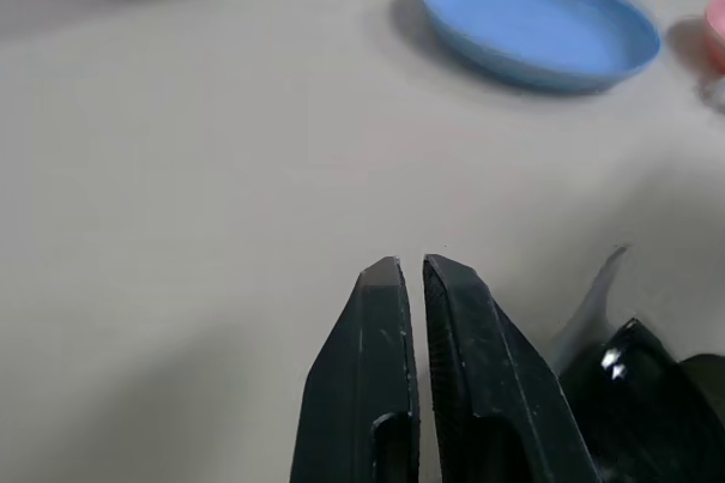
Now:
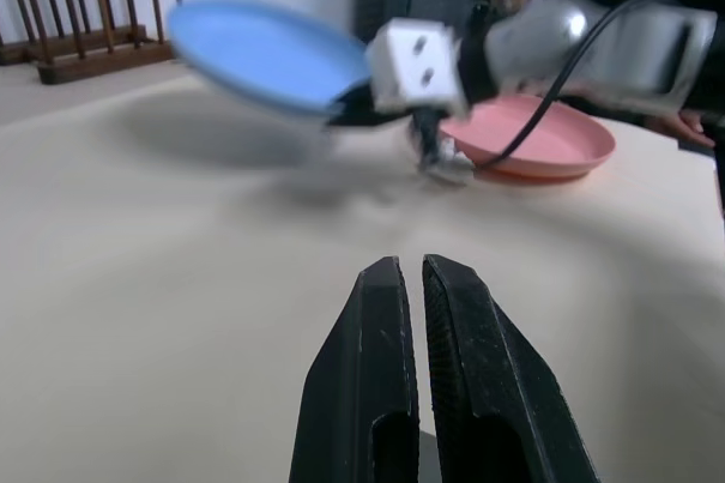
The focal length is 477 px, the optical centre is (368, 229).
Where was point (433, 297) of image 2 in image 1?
on the gripper
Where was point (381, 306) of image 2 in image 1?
on the gripper
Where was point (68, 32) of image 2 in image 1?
out of view
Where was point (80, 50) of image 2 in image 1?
out of view
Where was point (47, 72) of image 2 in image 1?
out of view
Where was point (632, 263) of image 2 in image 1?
out of view
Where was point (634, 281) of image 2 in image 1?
out of view
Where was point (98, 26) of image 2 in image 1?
out of view
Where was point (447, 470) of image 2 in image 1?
on the gripper
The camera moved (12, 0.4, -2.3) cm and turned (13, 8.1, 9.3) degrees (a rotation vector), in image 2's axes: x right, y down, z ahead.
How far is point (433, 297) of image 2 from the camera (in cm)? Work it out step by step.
Match in image 1: it moves with the camera, so can't triangulate
Depth by eye: about 8.4 cm
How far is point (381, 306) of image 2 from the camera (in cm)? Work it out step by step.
Match in image 1: it moves with the camera, so can't triangulate
Depth by eye: about 7.5 cm
